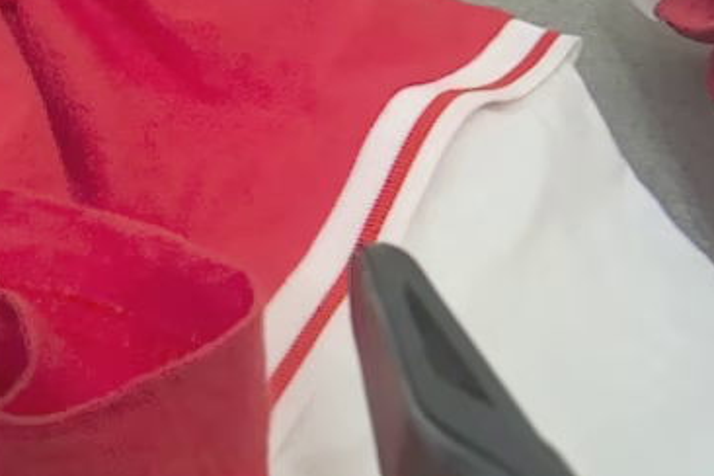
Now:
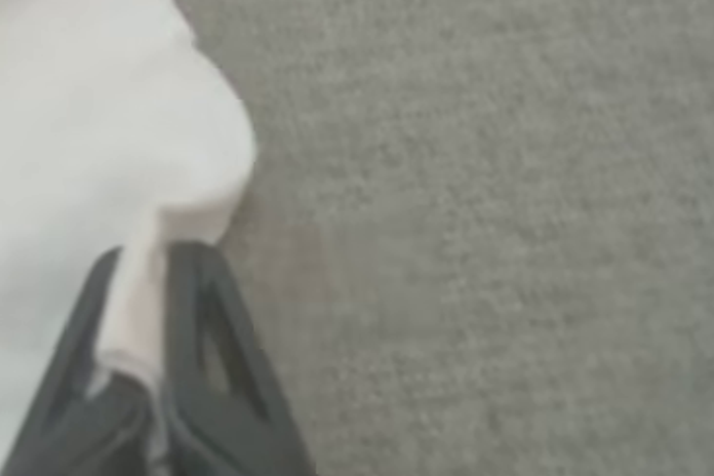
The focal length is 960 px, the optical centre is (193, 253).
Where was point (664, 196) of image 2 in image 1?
out of view
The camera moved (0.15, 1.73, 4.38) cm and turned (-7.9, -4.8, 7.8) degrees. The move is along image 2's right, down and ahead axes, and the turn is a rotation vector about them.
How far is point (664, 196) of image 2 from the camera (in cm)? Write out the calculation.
In image 1: out of view, so can't triangulate
Depth by eye ≈ 11.4 cm
